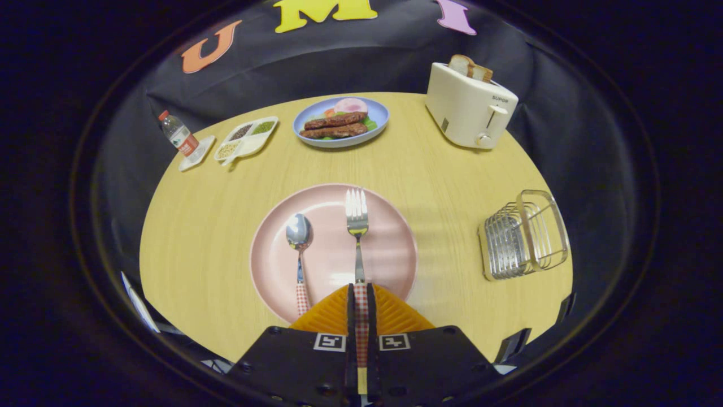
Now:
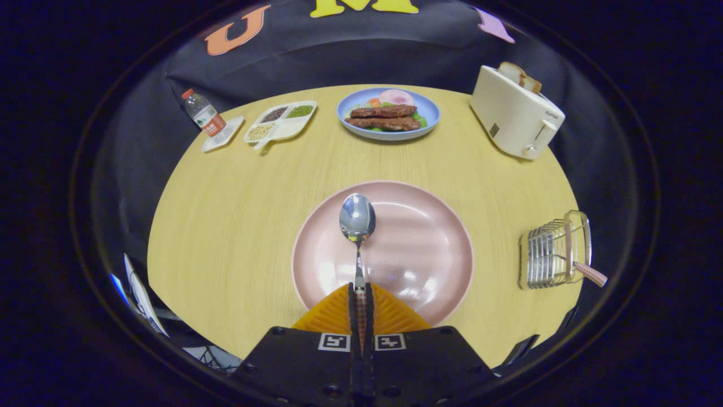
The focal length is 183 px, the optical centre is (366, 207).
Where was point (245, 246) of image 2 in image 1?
[219, 254]
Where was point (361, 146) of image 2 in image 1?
[314, 155]
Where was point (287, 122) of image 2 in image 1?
[251, 138]
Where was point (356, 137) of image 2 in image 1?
[310, 147]
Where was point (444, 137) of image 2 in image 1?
[394, 138]
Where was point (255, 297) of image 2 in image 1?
[231, 300]
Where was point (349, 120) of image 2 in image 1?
[303, 132]
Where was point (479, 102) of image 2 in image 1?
[432, 99]
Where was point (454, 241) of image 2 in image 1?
[400, 235]
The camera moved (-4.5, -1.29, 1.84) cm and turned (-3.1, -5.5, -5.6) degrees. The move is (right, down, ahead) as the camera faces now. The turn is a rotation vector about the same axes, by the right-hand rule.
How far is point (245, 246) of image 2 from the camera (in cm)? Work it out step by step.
In image 1: (219, 254)
Lens distortion: too large to triangulate
Estimated depth ≈ 21.7 cm
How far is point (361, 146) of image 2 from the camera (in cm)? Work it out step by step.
In image 1: (314, 155)
Lens distortion: too large to triangulate
Estimated depth ≈ 28.8 cm
